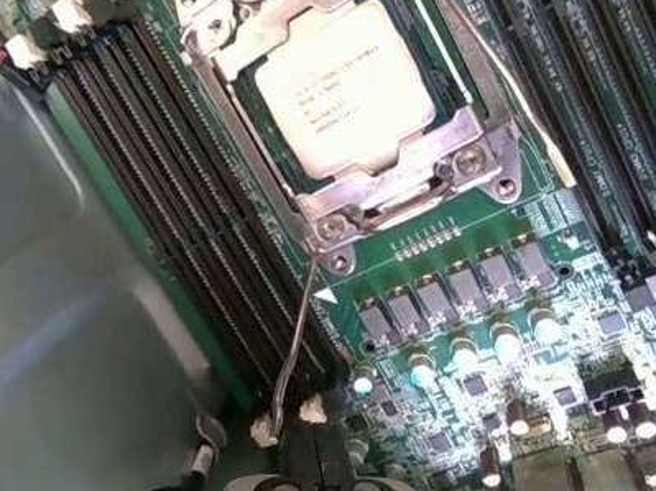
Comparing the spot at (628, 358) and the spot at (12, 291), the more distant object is the spot at (628, 358).
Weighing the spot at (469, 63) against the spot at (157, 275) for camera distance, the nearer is the spot at (469, 63).
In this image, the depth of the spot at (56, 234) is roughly 19.7 centimetres.
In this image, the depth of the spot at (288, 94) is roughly 19.3 centimetres.
